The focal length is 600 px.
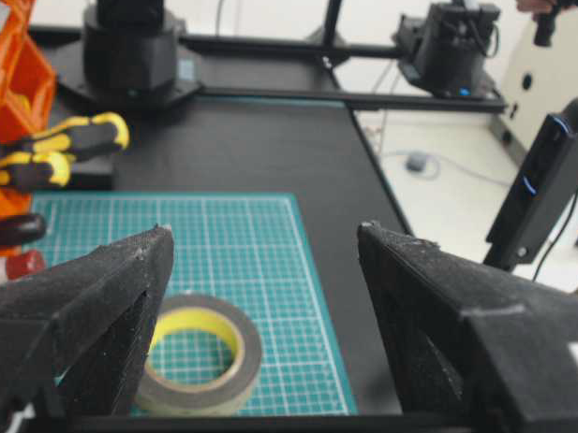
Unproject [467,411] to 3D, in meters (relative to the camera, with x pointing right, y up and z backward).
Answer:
(0.028, -0.030, -0.093)

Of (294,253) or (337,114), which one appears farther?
(337,114)

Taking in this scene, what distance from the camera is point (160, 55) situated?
0.79 meters

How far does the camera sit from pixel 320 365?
538 mm

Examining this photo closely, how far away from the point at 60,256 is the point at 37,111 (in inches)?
6.15

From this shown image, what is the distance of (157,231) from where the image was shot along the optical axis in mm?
152

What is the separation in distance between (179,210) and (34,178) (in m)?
0.27

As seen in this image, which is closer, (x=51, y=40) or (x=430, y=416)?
(x=430, y=416)

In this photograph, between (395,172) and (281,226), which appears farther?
(395,172)

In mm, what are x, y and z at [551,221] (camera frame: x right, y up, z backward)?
(213, -4, -487)

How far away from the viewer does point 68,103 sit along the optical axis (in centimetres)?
78.6

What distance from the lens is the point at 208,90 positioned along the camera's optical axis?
0.85 metres

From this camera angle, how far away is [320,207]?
712 mm

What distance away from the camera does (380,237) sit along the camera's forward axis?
142mm

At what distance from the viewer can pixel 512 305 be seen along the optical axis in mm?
96

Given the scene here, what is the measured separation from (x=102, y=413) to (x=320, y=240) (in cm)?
55.0

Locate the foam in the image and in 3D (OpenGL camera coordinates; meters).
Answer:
(194, 364), at (-0.082, -0.128, -0.517)

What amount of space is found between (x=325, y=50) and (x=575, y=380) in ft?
3.23
